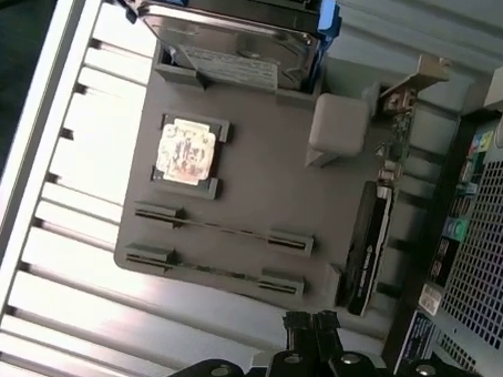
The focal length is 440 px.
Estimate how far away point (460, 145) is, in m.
0.354
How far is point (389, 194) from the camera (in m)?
0.292
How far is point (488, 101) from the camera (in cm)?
31.2
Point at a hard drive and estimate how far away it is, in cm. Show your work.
Pixel: (250, 37)
Opposite edges: (120, 3), (325, 52)
Size in pixels = √((325 − 120)² + (52 − 3)²) = 211 px
Actual size ≈ 11.2 cm
Distance from the camera = focal length × actual size / size in pixels = 440 × 11.2 / 211 = 23.4 cm
